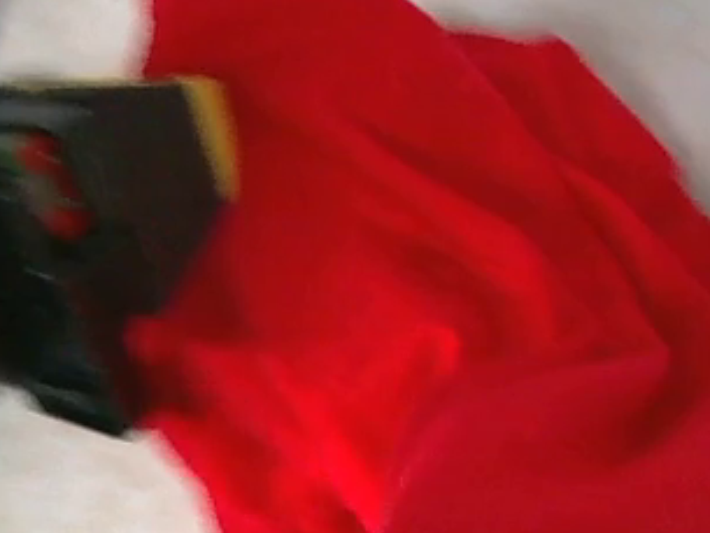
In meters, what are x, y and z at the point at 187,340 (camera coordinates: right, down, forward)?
(-0.045, 0.020, 0.244)

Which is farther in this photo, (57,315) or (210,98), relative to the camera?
(210,98)

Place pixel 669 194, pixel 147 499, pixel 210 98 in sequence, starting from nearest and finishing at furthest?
1. pixel 210 98
2. pixel 669 194
3. pixel 147 499

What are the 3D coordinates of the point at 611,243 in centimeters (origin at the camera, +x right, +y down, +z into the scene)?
(7.7, -0.7, 27.5)

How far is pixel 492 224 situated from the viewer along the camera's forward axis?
0.263 m

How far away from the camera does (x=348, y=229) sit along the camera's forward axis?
26.1 centimetres

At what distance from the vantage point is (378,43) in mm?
297

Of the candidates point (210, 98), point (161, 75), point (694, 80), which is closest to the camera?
point (210, 98)

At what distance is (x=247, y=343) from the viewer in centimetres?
24.8

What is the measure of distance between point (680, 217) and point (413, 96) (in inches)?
4.15

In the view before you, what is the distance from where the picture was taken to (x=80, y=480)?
19.63 inches

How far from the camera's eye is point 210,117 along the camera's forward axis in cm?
23.4

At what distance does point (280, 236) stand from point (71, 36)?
50.0 centimetres

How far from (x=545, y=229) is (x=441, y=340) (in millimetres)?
50

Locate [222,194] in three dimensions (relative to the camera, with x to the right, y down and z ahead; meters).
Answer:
(-0.035, -0.019, 0.241)

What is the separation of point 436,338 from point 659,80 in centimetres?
18.1

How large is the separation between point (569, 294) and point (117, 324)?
13.0cm

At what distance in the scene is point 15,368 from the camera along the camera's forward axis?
0.194m

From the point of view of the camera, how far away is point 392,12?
305 millimetres

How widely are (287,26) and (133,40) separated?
1.250 feet

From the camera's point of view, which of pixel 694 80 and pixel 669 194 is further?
pixel 694 80

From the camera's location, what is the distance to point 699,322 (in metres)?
0.267

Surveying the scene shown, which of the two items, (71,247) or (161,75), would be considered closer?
(71,247)
